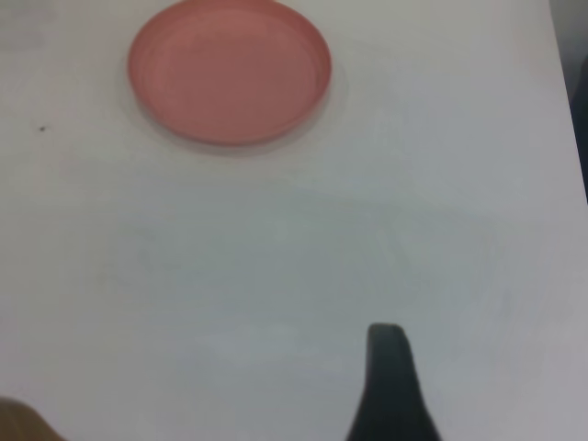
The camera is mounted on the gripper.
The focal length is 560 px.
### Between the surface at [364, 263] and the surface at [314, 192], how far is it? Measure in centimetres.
8.3 cm

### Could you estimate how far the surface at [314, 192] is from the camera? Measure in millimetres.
514 mm

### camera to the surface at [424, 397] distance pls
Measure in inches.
16.7 in

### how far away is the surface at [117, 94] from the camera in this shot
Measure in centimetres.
55.9 cm

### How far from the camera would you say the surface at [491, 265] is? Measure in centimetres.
48.6 cm

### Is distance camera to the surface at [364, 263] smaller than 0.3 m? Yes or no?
no

